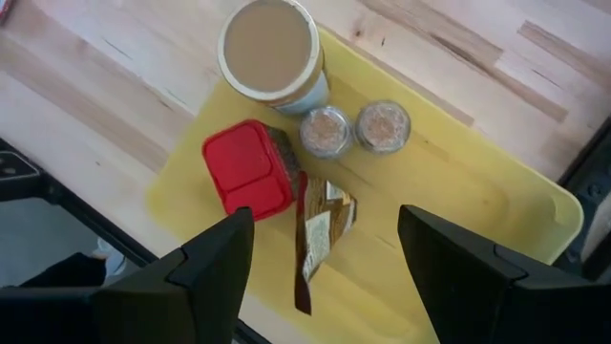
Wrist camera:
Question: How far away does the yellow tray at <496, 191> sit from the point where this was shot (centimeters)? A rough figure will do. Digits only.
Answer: 26

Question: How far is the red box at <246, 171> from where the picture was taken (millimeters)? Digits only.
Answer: 207

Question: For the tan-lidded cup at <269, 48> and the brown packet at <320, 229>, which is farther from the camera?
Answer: brown packet

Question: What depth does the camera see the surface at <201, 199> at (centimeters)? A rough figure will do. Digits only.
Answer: 25

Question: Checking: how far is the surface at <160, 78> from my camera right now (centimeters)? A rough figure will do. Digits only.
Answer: 30

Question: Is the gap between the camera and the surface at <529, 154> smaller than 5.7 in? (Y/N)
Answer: N

